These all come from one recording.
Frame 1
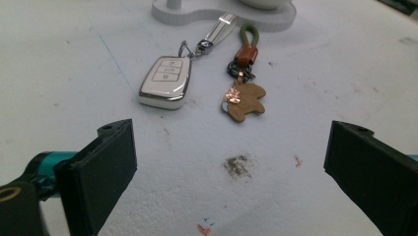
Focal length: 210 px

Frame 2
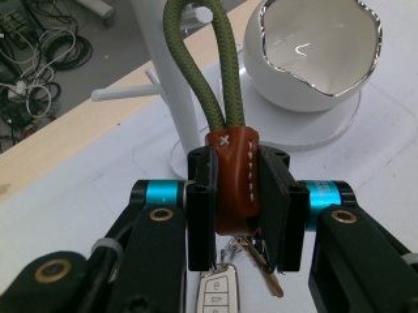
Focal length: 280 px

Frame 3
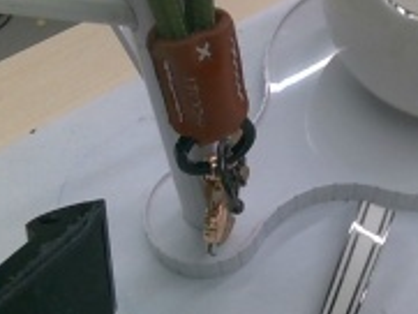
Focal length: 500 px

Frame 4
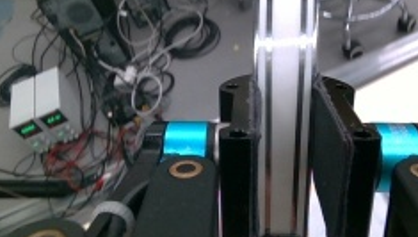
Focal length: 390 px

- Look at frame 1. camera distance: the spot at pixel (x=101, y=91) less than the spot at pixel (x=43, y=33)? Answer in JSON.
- {"value": true}
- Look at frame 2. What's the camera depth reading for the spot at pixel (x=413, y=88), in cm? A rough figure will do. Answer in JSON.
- {"value_cm": 34}
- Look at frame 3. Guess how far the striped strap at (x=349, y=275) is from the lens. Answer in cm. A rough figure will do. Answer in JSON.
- {"value_cm": 21}
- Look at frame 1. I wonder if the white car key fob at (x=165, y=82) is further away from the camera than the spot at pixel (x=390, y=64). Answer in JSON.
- {"value": false}
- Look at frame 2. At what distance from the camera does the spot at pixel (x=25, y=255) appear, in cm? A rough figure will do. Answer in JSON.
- {"value_cm": 30}
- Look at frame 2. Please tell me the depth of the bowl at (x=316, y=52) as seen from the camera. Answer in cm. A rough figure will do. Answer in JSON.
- {"value_cm": 33}
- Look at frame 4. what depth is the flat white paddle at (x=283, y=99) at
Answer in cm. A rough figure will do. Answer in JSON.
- {"value_cm": 10}
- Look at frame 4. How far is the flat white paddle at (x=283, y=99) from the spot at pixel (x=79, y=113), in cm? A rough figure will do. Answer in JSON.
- {"value_cm": 137}
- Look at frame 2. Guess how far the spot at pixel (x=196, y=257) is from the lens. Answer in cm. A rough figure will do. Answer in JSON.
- {"value_cm": 8}
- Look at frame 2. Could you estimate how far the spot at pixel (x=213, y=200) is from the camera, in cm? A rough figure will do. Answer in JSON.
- {"value_cm": 8}
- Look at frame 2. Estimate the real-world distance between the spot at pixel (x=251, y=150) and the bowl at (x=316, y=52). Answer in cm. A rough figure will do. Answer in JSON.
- {"value_cm": 28}
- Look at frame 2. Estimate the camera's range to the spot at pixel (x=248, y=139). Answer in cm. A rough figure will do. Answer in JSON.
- {"value_cm": 10}
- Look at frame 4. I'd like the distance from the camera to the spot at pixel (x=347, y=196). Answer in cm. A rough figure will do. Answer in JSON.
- {"value_cm": 8}
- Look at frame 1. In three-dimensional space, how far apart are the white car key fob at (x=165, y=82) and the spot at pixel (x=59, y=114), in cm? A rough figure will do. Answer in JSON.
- {"value_cm": 9}
